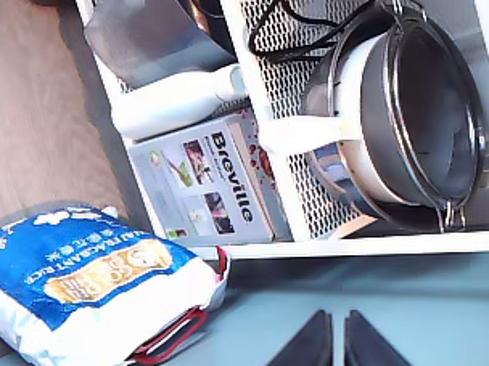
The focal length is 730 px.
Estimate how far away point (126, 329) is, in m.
0.89
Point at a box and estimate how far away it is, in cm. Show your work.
Location: (206, 175)
Edge pixels: (188, 126), (225, 242)
Apparent size = sqrt((225 - 188)**2 + (242 - 126)**2) = 122 px
Real size ~ 17.0 cm
Depth = focal length * real size / apparent size = 730 * 17.0 / 122 = 101.7 cm
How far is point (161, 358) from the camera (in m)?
0.86
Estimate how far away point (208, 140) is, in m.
0.97
